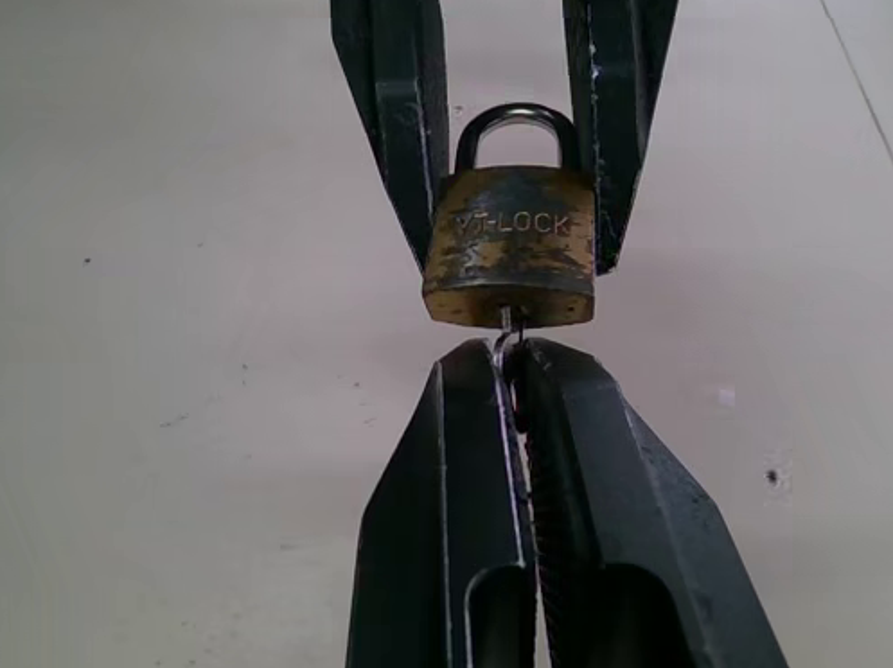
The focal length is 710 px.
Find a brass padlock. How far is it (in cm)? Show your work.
Position in the image: (512, 234)
Opposite edges: (435, 214), (593, 217)
Apparent size = √((593 − 435)² + (217 − 214)²) = 158 px
Physical size ≈ 2.2 cm
Depth = focal length × physical size / apparent size = 710 × 2.2 / 158 = 9.9 cm
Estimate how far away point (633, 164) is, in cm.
10.3
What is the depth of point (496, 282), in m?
0.09
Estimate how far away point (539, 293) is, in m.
0.10
